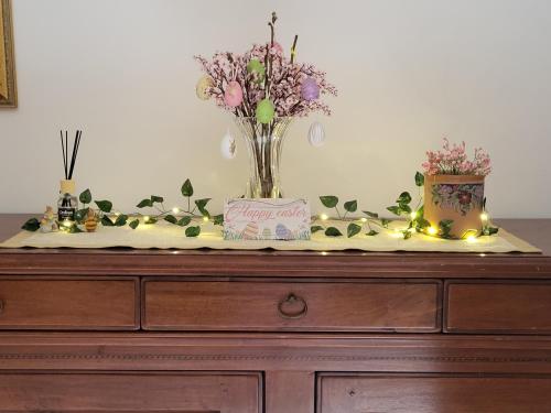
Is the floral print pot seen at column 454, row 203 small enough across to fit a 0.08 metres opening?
No
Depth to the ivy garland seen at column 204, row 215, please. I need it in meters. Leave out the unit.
2.44
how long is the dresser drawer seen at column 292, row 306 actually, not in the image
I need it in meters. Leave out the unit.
0.63
